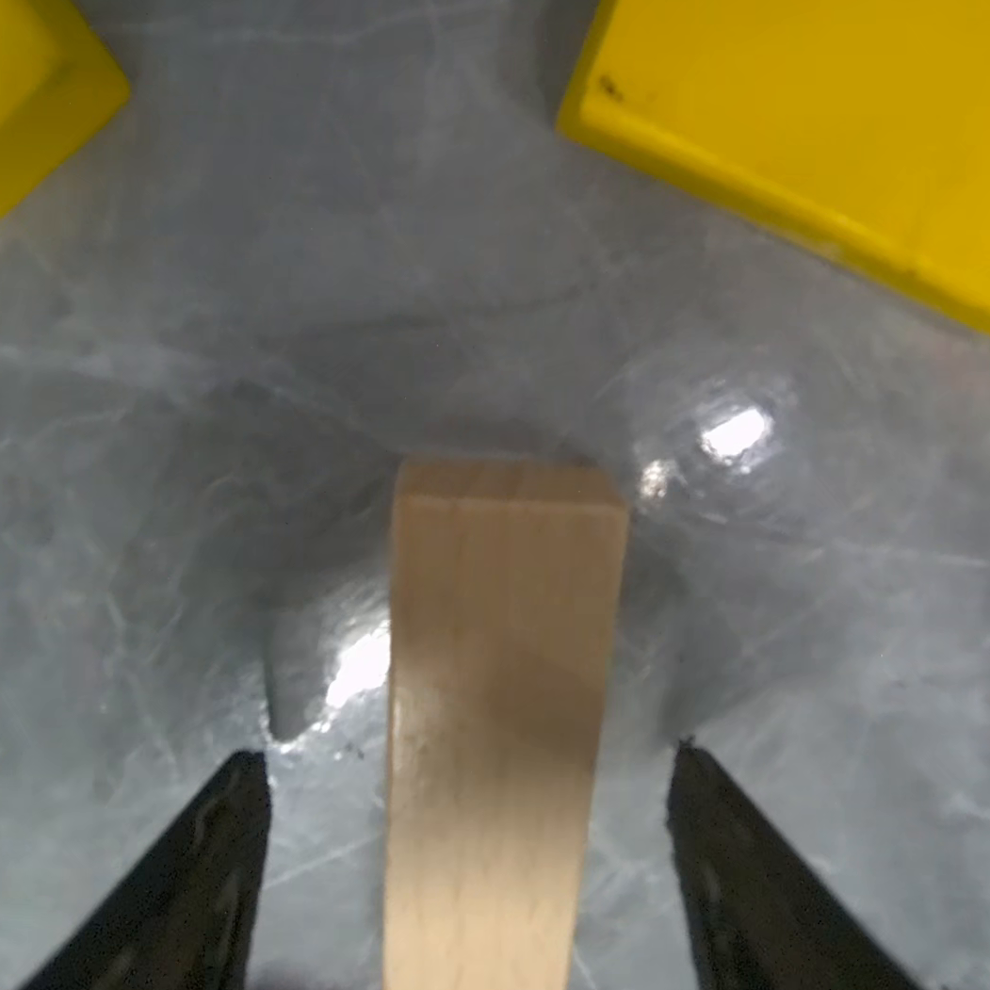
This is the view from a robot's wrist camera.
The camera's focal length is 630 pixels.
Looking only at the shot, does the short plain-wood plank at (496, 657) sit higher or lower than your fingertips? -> higher
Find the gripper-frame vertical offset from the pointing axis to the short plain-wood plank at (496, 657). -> up 2.4 cm
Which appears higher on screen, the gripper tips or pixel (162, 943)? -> the gripper tips
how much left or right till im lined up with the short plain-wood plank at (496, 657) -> right 0.7 cm
